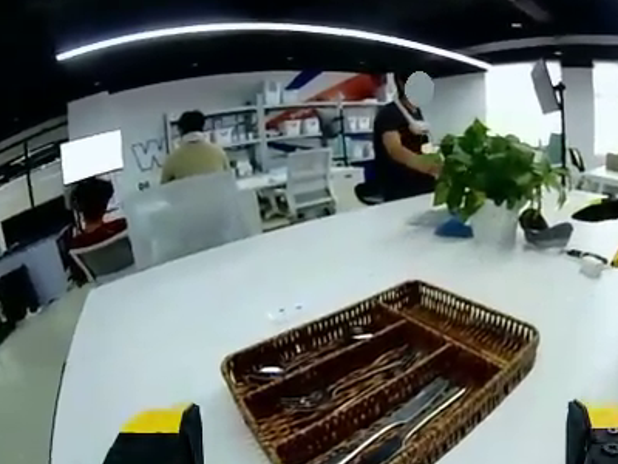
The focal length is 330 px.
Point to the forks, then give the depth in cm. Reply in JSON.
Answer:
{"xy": [339, 387], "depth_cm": 37.1}

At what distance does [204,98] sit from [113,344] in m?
5.224

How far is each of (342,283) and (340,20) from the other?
14.348ft

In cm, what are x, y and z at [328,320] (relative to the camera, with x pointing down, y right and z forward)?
(13.0, 2.7, 46.8)

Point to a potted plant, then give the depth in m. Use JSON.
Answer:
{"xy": [488, 175], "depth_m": 0.694}

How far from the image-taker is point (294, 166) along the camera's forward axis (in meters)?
2.825

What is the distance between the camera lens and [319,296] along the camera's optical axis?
2.117ft

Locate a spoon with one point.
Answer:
(269, 371)

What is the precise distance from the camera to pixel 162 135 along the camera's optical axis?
4.848 metres

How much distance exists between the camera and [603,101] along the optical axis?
298.7cm

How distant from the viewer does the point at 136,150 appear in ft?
15.497

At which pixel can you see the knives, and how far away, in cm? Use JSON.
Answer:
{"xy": [387, 449], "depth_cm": 26.7}

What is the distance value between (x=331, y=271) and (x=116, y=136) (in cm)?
282.5

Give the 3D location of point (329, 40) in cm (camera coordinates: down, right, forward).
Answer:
(-309.2, 19.0, 463.9)

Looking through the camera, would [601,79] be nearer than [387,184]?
No

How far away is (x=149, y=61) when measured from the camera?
4.052m

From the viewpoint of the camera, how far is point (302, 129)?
5.336 meters

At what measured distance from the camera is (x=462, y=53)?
453.1cm

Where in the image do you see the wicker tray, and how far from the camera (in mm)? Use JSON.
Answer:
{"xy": [496, 371], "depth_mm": 297}

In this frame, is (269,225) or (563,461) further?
(269,225)

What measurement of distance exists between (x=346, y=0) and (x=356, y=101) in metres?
2.393

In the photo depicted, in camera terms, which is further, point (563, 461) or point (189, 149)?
point (189, 149)
